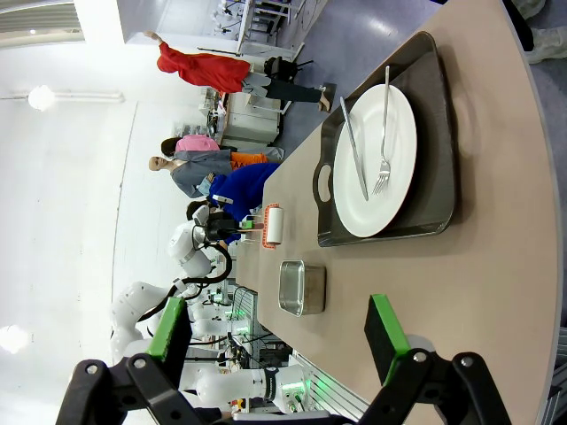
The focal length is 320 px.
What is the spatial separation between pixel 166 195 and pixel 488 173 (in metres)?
5.137

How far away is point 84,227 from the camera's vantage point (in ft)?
14.311

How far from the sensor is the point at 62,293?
13.406 ft

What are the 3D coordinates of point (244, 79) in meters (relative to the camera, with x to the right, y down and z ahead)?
(-0.371, -1.309, 2.824)

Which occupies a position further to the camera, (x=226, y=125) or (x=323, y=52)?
(x=226, y=125)

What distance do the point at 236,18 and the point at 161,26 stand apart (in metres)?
1.295

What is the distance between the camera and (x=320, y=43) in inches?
132.42

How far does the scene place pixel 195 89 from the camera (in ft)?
16.145

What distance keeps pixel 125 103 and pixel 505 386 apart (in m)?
5.838

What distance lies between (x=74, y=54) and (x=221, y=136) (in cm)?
268.1

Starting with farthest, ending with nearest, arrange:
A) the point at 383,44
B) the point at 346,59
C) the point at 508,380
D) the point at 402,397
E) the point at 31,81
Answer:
the point at 31,81, the point at 346,59, the point at 383,44, the point at 508,380, the point at 402,397

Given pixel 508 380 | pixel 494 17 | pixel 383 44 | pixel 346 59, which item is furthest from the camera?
pixel 346 59

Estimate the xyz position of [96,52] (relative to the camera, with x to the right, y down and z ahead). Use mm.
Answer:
(-2753, -2421, 3685)

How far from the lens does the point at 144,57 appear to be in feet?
13.181

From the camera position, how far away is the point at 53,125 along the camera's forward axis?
13.906 ft

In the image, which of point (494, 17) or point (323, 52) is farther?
point (323, 52)

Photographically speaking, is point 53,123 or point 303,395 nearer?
point 303,395

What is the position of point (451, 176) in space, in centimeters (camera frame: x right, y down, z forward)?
(19.0, -4.7, 33.1)

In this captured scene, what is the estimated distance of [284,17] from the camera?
195.87 inches

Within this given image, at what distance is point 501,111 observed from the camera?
0.283m

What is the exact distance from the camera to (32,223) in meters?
3.985

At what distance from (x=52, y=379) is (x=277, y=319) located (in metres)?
5.213

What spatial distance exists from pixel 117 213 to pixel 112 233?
31.9 cm
